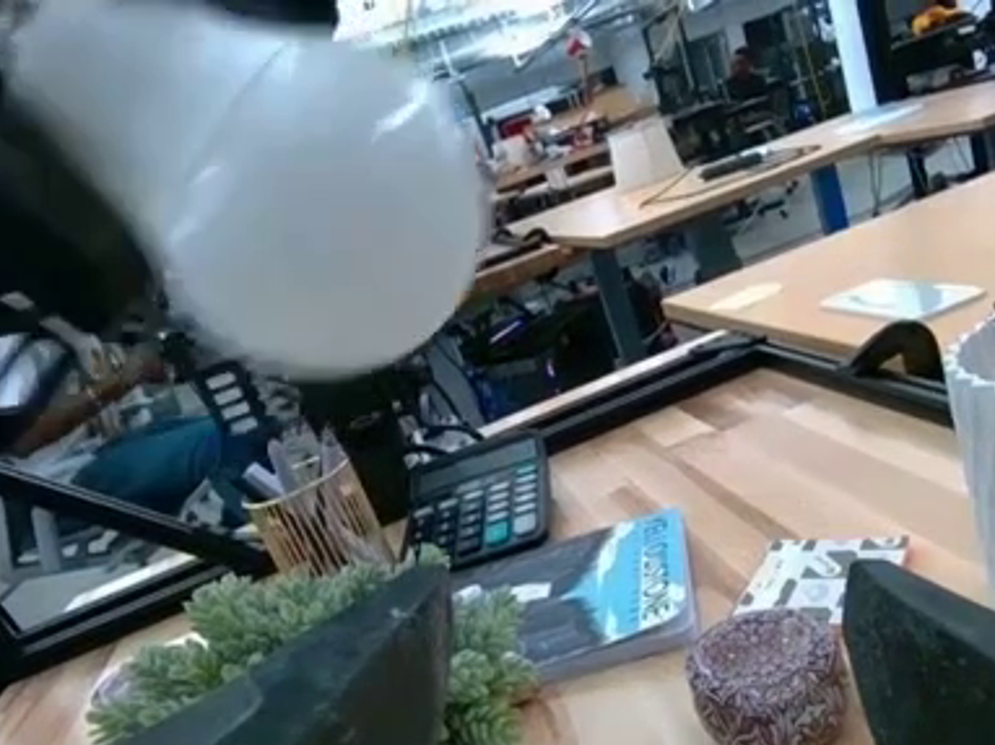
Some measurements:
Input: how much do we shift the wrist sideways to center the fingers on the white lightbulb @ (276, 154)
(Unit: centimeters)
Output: 7.8 left
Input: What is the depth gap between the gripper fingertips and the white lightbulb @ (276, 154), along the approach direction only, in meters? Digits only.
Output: 0.104
